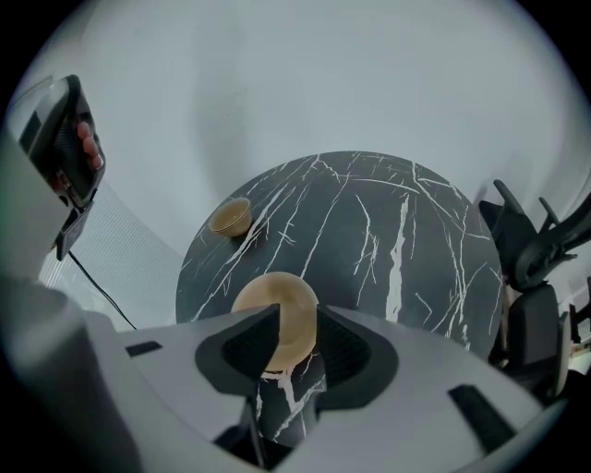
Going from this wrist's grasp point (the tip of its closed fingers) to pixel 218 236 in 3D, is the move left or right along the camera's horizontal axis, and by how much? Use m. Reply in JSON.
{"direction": "left", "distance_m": 0.224}

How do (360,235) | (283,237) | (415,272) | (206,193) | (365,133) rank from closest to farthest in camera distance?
(415,272) < (360,235) < (283,237) < (365,133) < (206,193)

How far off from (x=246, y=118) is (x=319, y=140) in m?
0.338

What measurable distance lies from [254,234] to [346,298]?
251 millimetres

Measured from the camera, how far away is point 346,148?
0.521 metres

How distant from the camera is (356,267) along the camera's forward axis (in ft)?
0.701

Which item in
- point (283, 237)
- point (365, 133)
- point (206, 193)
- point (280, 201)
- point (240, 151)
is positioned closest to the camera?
point (283, 237)

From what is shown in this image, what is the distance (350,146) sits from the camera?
20.16 inches

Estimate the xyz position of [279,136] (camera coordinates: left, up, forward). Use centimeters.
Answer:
(7.8, 43.9, 52.9)

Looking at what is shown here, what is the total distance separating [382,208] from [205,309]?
432 millimetres

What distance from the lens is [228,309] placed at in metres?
0.222

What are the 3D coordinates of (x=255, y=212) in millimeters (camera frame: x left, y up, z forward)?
(122, 70, 394)

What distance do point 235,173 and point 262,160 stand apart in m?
0.183

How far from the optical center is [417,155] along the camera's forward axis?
1.483 feet

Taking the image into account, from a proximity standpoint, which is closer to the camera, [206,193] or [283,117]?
[283,117]

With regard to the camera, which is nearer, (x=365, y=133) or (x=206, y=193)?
(x=365, y=133)

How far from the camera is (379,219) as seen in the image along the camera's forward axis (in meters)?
0.261

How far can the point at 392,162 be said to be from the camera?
388 millimetres

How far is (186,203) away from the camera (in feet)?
2.870

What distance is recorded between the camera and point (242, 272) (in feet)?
0.883

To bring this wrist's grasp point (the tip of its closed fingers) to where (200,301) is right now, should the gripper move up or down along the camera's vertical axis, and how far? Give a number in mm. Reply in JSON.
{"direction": "down", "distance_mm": 86}

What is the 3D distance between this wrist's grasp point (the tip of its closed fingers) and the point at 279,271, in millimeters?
145

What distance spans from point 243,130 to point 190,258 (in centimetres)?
57.4

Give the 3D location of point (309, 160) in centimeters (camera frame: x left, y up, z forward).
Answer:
(-5.3, 32.3, 54.3)

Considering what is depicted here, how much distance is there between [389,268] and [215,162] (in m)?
0.864

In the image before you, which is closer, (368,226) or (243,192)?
(368,226)

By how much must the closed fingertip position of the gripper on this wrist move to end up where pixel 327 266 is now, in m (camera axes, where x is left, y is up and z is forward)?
(-0.058, 0.003, 0.123)
